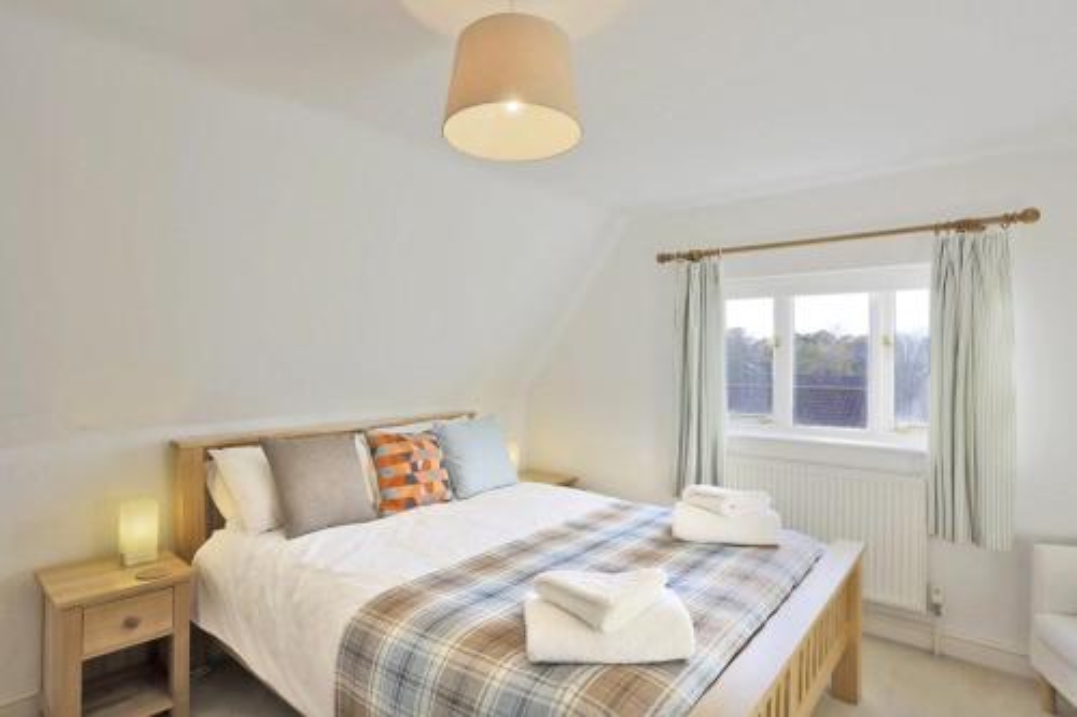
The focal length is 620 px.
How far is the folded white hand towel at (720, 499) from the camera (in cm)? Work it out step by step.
Edge pixels: (680, 496), (772, 506)
Physical size ≈ 36.3 cm
Size in the image = √((772 - 680)² + (506 - 496)²) = 93 px
Distance = focal length × physical size / size in the image = 620 × 36.3 / 93 = 242.0 cm
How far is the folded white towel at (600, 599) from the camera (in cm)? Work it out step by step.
Edge pixels: (532, 591), (667, 587)
Physical size ≈ 35.1 cm
Size in the image = √((667 - 532)² + (591 - 587)²) = 135 px
Distance = focal length × physical size / size in the image = 620 × 35.1 / 135 = 161.2 cm
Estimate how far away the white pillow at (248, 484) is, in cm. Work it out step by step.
Edge pixels: (248, 445), (248, 531)
Physical size ≈ 35.2 cm
Size in the image = 531 - 445 = 86 px
Distance = focal length × physical size / size in the image = 620 × 35.2 / 86 = 253.8 cm
